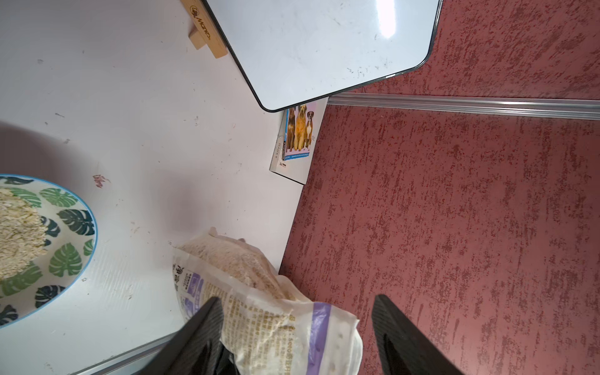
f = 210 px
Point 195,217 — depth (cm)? 38.7cm
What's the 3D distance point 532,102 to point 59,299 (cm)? 105.0cm
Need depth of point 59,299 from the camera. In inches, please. 9.6in
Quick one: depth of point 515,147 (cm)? 60.9cm
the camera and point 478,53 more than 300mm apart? yes
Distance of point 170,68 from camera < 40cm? yes
